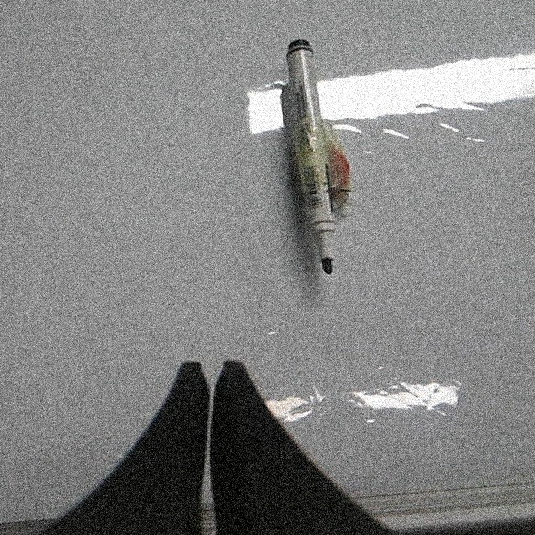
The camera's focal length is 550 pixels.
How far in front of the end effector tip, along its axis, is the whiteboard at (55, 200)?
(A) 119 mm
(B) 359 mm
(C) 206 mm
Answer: (C)
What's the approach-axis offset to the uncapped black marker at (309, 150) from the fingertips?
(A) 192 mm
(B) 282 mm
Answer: (A)
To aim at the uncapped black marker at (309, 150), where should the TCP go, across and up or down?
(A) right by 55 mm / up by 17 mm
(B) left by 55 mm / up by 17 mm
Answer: (A)
